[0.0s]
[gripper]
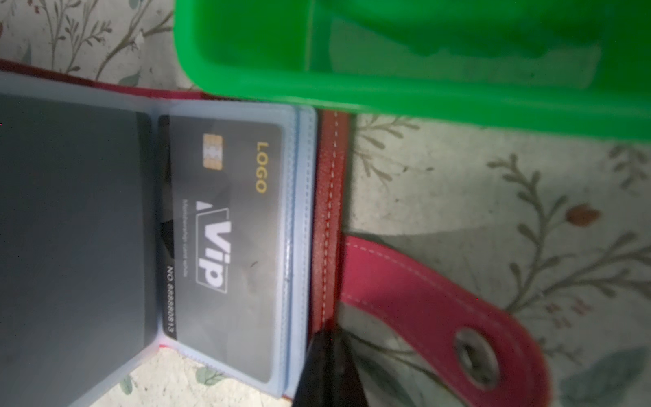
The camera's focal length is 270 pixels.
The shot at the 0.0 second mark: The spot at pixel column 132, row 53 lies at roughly 4.5 inches from the camera.
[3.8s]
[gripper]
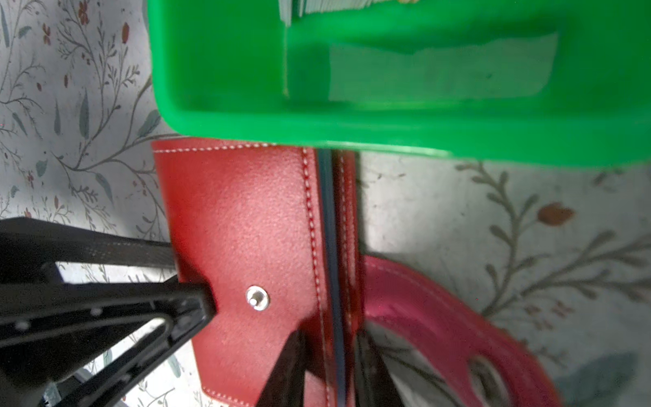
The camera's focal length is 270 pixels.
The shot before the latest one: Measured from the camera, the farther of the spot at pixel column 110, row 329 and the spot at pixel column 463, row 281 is the spot at pixel column 110, row 329.
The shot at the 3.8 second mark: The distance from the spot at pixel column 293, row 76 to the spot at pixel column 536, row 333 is 4.0 inches.
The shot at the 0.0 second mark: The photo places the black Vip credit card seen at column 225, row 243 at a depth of 3.8 inches.
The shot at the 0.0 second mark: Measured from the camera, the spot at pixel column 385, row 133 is 3.2 inches away.
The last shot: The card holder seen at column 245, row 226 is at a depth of 3.6 inches.
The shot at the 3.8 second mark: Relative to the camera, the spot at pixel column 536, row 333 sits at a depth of 2.8 inches.
